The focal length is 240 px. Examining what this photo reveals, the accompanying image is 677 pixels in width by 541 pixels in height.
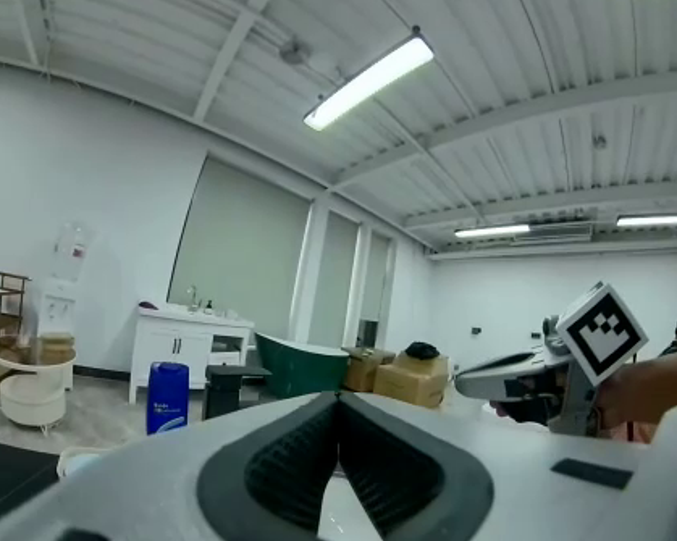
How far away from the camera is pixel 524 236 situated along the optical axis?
3.629 meters

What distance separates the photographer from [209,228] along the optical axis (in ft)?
8.485

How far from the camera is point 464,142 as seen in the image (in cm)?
205.6

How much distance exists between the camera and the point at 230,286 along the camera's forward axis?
8.996ft

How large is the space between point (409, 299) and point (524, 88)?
3995 mm

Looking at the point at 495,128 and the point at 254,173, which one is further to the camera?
the point at 254,173

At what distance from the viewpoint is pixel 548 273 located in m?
3.481

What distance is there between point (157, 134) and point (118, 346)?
227.0 cm

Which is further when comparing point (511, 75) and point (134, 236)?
point (134, 236)

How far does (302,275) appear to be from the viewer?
3.323 meters

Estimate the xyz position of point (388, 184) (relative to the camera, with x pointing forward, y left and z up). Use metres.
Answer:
(3.442, -0.735, 1.260)

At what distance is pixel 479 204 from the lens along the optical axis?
3.418 metres

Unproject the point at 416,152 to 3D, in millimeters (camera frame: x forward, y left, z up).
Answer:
(2402, -827, 1262)

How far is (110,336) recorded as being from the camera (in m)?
1.808

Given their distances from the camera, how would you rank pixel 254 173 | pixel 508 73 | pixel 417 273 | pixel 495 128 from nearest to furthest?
pixel 508 73 < pixel 495 128 < pixel 254 173 < pixel 417 273

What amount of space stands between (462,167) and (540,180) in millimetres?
1037

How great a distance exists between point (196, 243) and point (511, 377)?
290.9 centimetres

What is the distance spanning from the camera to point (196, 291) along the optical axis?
247.1cm

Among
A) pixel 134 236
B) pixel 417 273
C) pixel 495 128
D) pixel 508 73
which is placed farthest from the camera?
pixel 417 273

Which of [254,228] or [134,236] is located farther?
[254,228]

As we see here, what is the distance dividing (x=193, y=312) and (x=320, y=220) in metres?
2.108

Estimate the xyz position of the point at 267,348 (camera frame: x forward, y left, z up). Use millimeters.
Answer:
(2416, 740, -809)

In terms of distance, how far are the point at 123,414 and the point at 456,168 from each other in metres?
4.129
